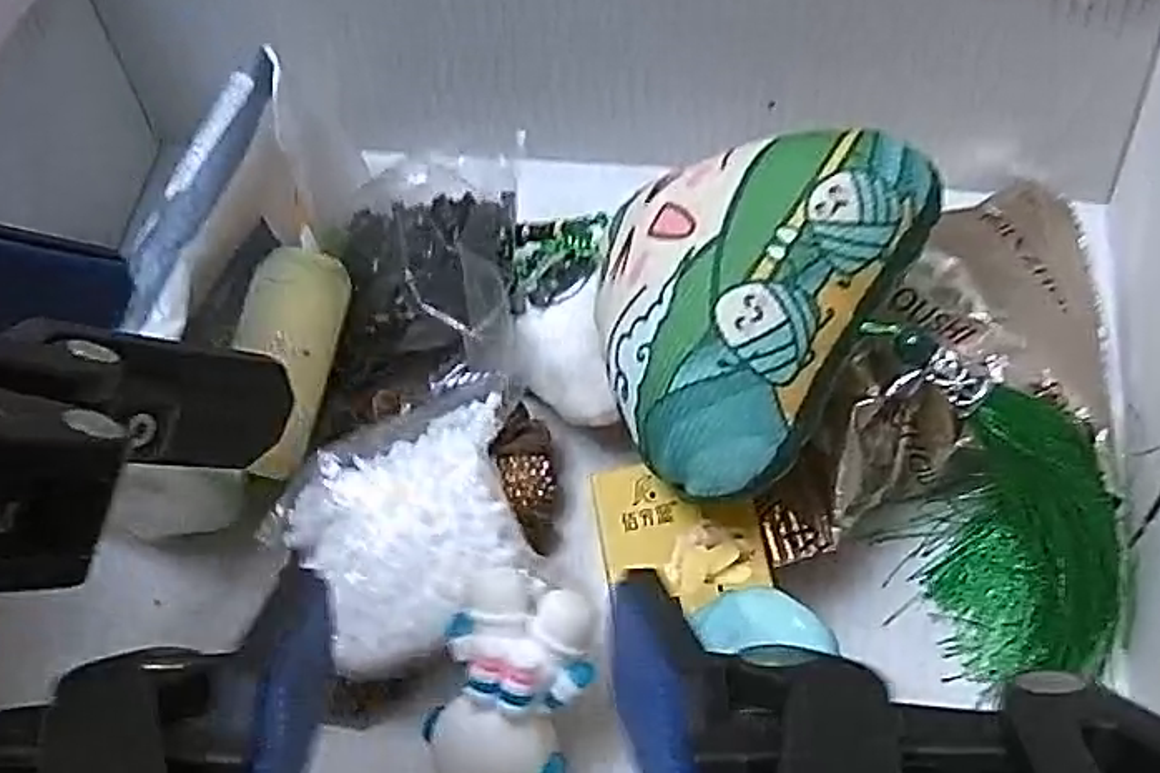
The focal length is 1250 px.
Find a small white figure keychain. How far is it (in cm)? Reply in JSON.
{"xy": [525, 637], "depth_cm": 22.9}
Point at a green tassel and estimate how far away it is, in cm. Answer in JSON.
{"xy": [1024, 562], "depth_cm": 24.3}
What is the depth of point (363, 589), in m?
0.244
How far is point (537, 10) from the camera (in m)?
0.297
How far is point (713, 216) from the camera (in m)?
0.232
